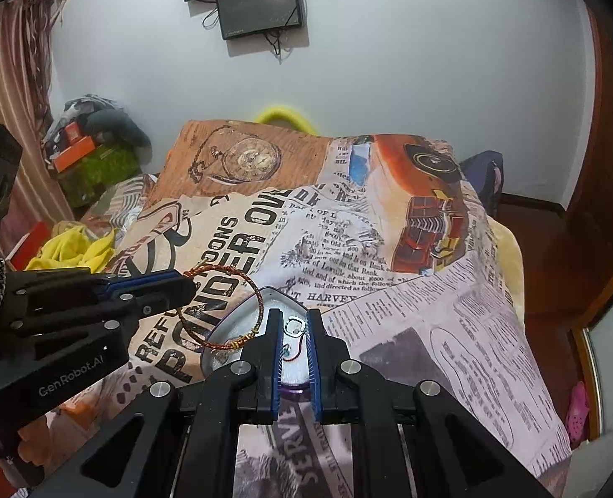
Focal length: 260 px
Prompt: Out of the point at (257, 457) and the point at (449, 300), which one is the farther away?
(1) the point at (257, 457)
(2) the point at (449, 300)
Response: 2

Prompt: How much distance separates the camera from the point at (202, 332)?
(1) 403 millimeters
(2) 227 millimeters
(3) 716 millimeters
(4) 128 millimeters
Response: 2

Prompt: the depth at the point at (295, 86)?
(1) 581 millimeters
(2) 155 millimeters
(3) 300 millimeters
(4) 1126 millimeters
Response: 4

Prompt: Compared with the point at (273, 206), is the point at (94, 107) closer to the camera?
(1) Yes
(2) No
Response: 2

Prompt: Can you measure the point at (257, 457) to the point at (295, 86)?
(1) 1389 millimeters
(2) 2922 millimeters
Response: 1

Prompt: Say the depth of the point at (416, 127).
(1) 1178 millimeters
(2) 1999 millimeters
Response: 1

Prompt: how far apart the point at (94, 107) and the point at (416, 127)
(1) 1927 millimeters
(2) 3394 millimeters
(3) 5976 millimeters
Response: 1

Prompt: Taking depth into account, what's the distance between the point at (273, 206) and the point at (202, 332)?
(1) 103 millimeters
(2) 55 millimeters
(3) 191 millimeters
(4) 355 millimeters
Response: 3

